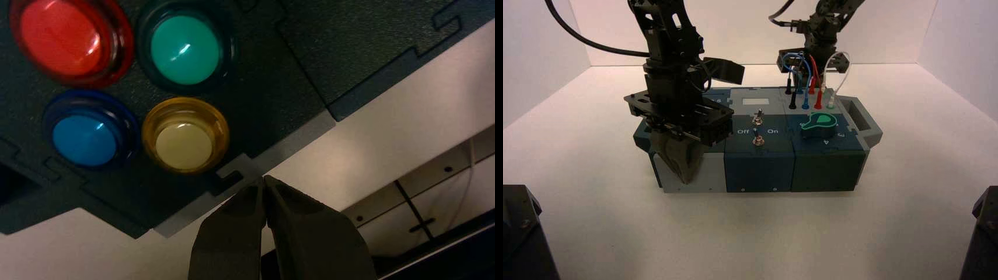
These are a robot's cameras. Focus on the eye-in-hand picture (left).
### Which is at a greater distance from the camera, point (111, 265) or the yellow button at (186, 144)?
Point (111, 265).

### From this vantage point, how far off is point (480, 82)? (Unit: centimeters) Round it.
About 20 cm.

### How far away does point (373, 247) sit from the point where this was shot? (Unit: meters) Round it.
About 0.44 m.

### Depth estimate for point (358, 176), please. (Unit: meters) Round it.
About 0.24 m.

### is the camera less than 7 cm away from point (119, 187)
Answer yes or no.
No.

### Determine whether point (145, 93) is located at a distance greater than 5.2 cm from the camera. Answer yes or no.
Yes.

